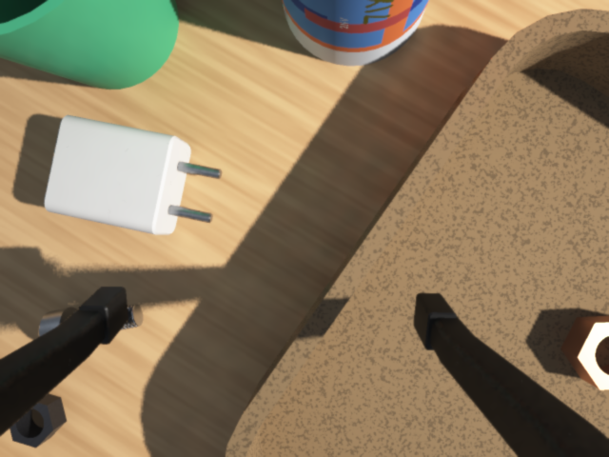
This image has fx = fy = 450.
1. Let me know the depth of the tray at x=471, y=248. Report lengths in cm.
The camera is 19.0 cm from the tray at x=471, y=248.
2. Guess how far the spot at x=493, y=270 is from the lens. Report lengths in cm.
Maybe 19.0 cm.
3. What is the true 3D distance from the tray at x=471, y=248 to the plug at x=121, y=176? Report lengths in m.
It's about 0.148 m.
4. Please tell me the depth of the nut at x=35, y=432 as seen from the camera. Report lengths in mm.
That's 200 mm.
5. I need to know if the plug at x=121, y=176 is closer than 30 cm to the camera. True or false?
True.
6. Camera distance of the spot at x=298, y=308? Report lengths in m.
Around 0.198 m.
